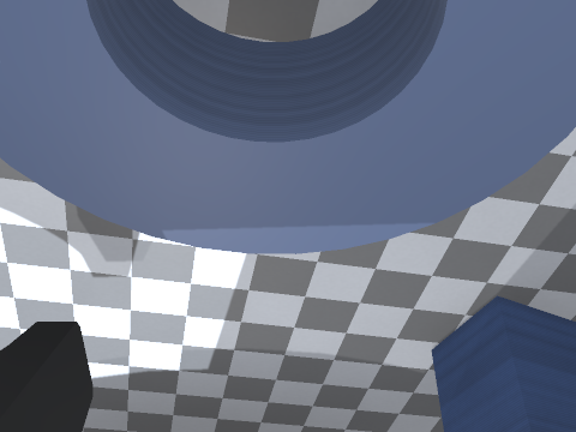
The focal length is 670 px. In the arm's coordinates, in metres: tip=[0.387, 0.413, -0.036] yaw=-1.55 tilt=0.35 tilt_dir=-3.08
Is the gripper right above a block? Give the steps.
Block: at (552, 377)
Going straight down, the gripper lands at: (375, 267)
Offset right in the picture ≈ 0.031 m
Offset up in the picture ≈ -0.013 m
Picture right, in the arm's axes = (cos(yaw), sin(yaw)) = (cos(-1.55), sin(-1.55)) = (0.021, -1.000)
Picture up, in the arm's axes = (-sin(yaw), cos(yaw)) = (1.000, 0.021)
Move = offset right × picture right + offset up × picture up = 0.031 × (0.021, -1.000) + (-0.013) × (1.000, 0.021) = (-0.012, -0.031) m
New position = tip + move = (0.387, 0.413) + (-0.012, -0.031) = (0.375, 0.382) m
Distance to move = √((-0.012)² + (-0.031)²) = 0.033 m
Lined up (within 0.02 m)? 0.033 ≥ 0.02, so no
